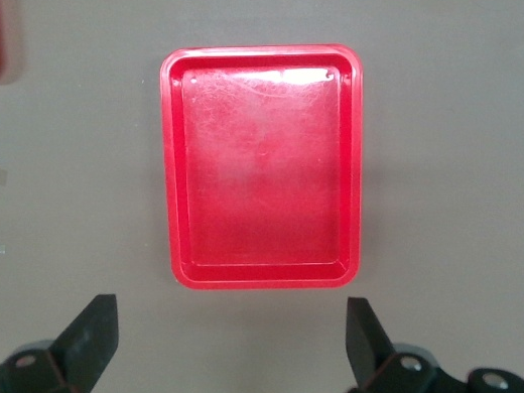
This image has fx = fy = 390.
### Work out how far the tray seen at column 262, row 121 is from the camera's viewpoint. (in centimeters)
54

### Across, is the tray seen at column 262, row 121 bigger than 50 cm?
no

